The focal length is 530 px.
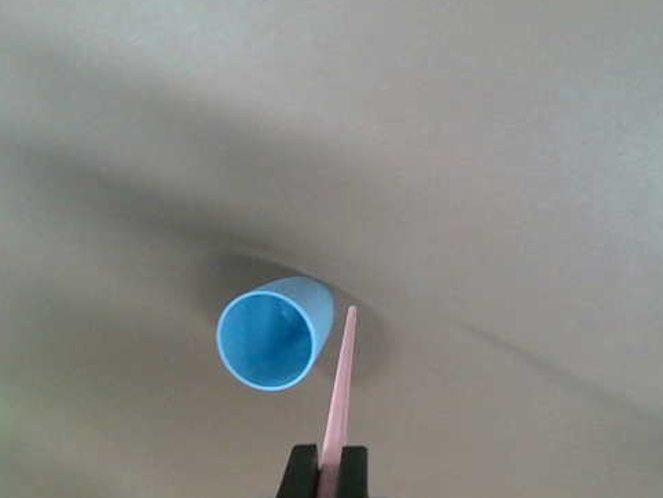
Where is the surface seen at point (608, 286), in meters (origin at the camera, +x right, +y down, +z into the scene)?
(0.230, 0.031, 0.425)

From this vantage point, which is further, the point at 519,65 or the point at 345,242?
the point at 345,242

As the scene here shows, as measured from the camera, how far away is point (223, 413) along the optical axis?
0.541 m

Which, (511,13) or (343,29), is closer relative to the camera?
(511,13)

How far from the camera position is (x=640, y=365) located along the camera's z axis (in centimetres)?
42.9

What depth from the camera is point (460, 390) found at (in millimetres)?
473

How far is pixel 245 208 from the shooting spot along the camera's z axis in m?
0.497

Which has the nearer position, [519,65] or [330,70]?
[519,65]

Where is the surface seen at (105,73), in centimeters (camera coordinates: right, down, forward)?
(-20.7, -16.1, 51.0)

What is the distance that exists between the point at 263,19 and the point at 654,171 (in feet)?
1.121

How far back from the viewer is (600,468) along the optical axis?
45.1 centimetres

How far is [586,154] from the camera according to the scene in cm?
41.4

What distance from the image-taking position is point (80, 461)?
60.0cm

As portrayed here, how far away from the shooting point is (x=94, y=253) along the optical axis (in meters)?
0.547

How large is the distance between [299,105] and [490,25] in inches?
6.61

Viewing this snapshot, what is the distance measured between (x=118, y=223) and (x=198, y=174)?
10.1 cm

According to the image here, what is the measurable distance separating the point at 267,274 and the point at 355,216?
0.331 feet

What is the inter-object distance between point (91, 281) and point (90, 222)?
0.061 metres

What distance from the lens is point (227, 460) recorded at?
549mm

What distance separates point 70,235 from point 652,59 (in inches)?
21.40

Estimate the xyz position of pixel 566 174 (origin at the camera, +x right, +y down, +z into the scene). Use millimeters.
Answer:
(189, -60, 420)
